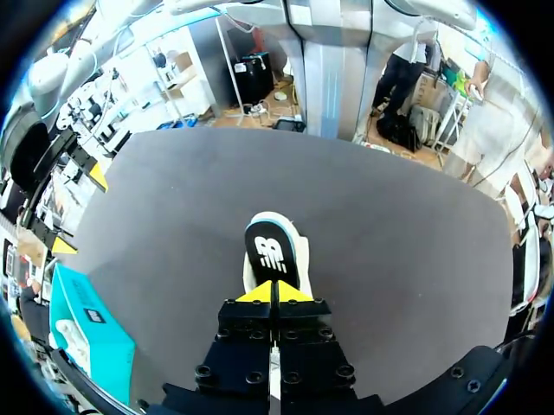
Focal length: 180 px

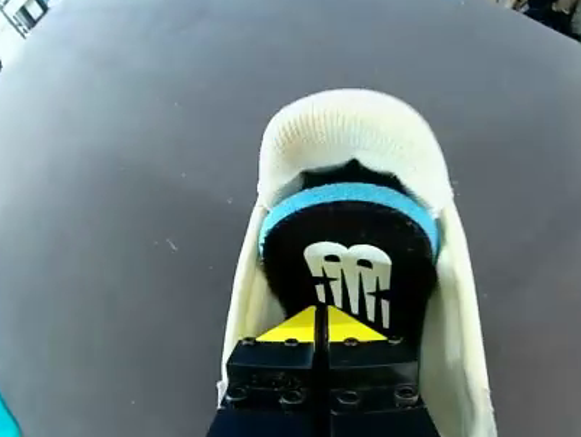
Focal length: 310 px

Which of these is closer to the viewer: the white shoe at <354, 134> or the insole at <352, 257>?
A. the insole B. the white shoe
B
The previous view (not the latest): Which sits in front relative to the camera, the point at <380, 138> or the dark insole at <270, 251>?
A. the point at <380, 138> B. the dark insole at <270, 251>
B
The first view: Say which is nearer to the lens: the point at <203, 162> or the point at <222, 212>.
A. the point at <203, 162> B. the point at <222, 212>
B
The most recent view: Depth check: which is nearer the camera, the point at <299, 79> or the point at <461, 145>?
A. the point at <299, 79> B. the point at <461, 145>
B
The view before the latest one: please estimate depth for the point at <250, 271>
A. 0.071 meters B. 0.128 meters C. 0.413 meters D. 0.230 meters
D
